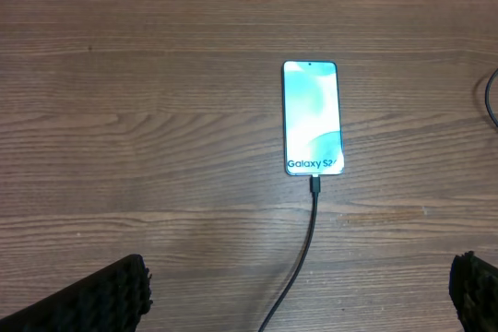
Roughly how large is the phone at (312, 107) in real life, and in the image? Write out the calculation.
Actual span ≈ 15.8 cm
Edge pixels: (311, 61), (314, 174)
Span in the image = √((314 - 311)² + (174 - 61)²) = 113 px
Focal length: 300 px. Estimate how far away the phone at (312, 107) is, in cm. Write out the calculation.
Distance from the camera = focal length · actual span / span in the image = 300 · 15.8 / 113 = 41.9 cm
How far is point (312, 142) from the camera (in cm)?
38.9
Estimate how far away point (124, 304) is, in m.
0.09
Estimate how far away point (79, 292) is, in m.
0.07
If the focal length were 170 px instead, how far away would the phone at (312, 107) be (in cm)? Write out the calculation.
Distance from the camera = focal length · actual span / span in the image = 170 · 15.8 / 113 = 23.8 cm
